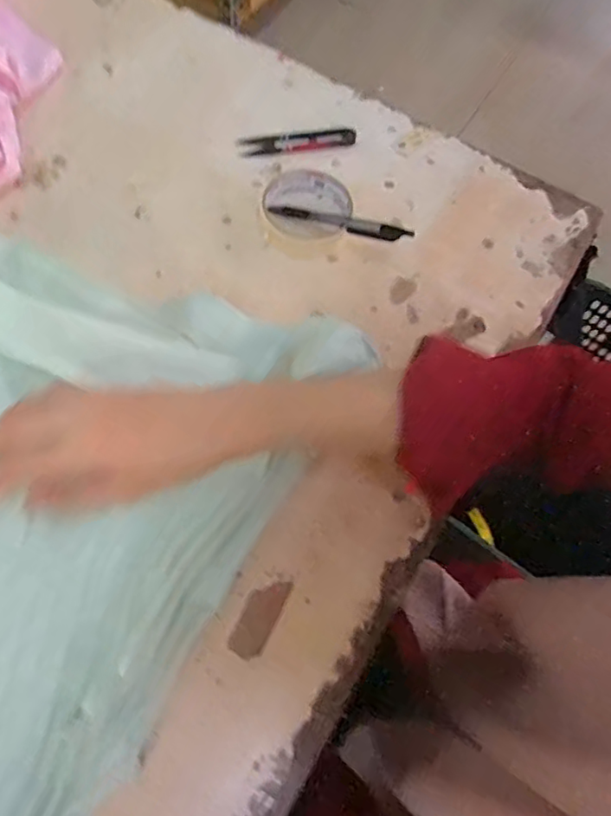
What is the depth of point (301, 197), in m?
0.530
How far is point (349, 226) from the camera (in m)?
0.516
